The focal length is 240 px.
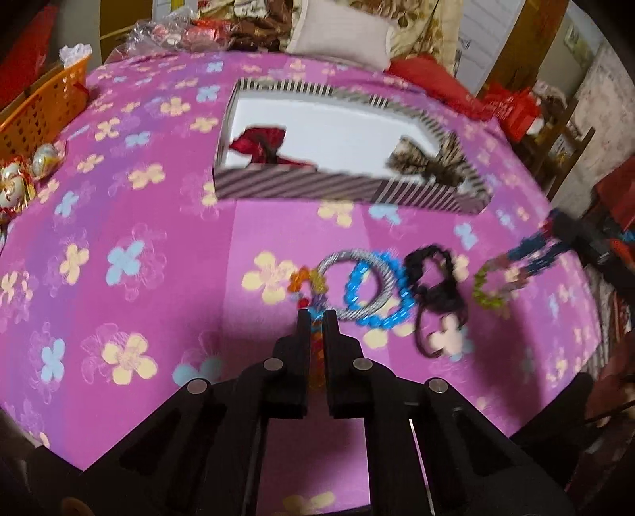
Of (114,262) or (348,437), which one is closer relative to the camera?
(348,437)

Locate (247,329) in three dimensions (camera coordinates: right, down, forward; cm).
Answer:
(-4.4, 4.5, 15.1)

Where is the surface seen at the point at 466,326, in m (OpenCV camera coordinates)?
(0.139, 0.061, 0.187)

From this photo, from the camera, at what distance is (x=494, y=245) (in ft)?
0.856

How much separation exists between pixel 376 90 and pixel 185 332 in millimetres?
596

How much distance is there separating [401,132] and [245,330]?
1.233 feet

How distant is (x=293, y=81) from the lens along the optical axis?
0.295 m

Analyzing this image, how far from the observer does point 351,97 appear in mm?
328

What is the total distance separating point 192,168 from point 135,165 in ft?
0.248

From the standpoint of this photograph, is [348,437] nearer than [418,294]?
Yes

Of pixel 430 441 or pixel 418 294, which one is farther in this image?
pixel 418 294

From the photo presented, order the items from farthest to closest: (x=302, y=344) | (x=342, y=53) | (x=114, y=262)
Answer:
(x=342, y=53) → (x=114, y=262) → (x=302, y=344)

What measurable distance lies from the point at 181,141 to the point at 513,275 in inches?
17.58

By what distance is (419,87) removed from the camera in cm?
60.7

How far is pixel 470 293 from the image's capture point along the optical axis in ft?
0.682

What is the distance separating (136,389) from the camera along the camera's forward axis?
10.9 cm

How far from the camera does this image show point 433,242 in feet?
0.758

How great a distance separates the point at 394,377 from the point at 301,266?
124 millimetres

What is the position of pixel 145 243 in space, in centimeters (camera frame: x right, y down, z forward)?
(-13.6, -1.3, 16.3)

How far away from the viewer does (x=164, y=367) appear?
124 mm

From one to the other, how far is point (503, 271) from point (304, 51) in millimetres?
906

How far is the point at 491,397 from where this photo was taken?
0.153 meters

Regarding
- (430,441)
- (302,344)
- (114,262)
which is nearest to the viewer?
(430,441)
